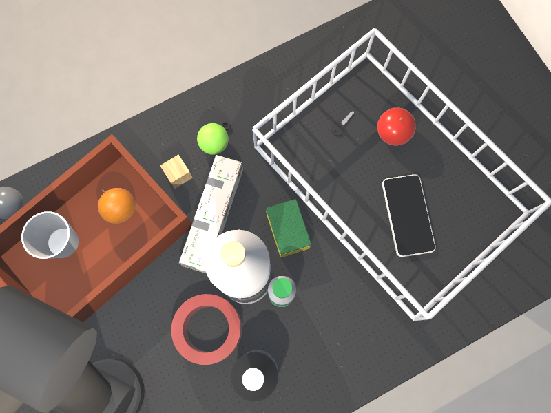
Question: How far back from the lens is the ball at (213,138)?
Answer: 96.7 centimeters

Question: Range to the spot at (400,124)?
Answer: 96.5 centimeters

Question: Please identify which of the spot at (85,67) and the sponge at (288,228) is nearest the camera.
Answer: The sponge at (288,228)

